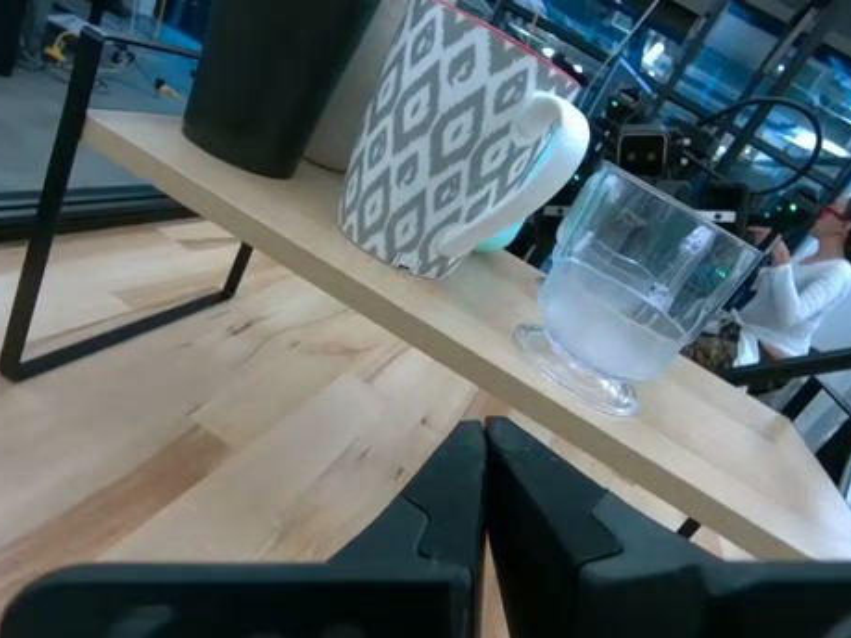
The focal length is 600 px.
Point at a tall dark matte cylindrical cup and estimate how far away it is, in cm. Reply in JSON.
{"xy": [280, 43], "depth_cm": 26.5}
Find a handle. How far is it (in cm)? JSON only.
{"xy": [549, 110], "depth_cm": 23.0}
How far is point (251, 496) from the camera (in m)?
0.321
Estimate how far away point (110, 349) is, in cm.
36.5
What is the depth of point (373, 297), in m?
0.244
